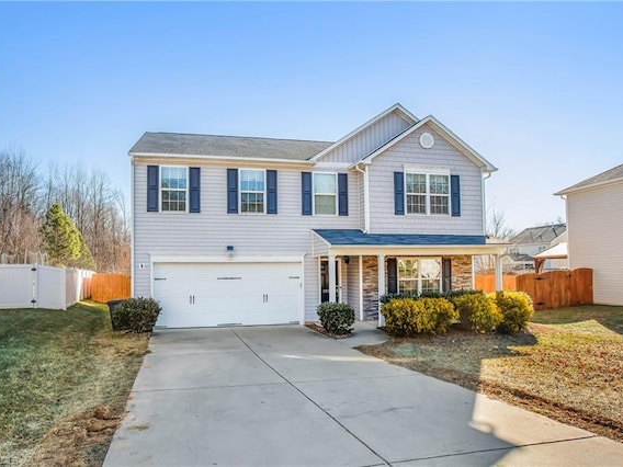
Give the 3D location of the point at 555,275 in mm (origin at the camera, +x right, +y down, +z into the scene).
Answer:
(9986, 1725, 19051)

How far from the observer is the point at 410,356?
10171 millimetres

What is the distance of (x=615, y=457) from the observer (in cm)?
451

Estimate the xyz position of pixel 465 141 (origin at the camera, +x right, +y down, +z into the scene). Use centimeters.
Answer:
(536, -319, 1627)

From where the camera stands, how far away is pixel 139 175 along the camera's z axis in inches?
574

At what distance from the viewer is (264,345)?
1154cm

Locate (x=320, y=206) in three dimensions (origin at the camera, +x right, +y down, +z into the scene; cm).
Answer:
(32, -91, 1597)

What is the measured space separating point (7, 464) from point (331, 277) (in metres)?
10.1

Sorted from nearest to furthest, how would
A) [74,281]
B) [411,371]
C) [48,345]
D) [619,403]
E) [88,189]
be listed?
[619,403] → [411,371] → [48,345] → [74,281] → [88,189]

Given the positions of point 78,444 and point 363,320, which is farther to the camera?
point 363,320

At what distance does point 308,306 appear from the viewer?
1585 centimetres

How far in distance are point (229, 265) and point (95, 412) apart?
30.1 ft

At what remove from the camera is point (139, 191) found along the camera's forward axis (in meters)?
14.5

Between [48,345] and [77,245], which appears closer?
[48,345]

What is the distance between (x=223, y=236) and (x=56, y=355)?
20.2 feet

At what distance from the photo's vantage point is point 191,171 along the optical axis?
14897 mm

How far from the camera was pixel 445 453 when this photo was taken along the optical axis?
4665 mm

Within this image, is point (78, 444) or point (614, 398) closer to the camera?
point (78, 444)

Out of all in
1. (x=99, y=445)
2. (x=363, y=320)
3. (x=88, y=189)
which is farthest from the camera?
(x=88, y=189)

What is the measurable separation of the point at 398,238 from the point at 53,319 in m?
10.7

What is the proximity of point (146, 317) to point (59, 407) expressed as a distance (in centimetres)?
674

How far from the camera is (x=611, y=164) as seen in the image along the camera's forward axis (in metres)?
20.5

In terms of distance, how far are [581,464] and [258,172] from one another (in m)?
12.6
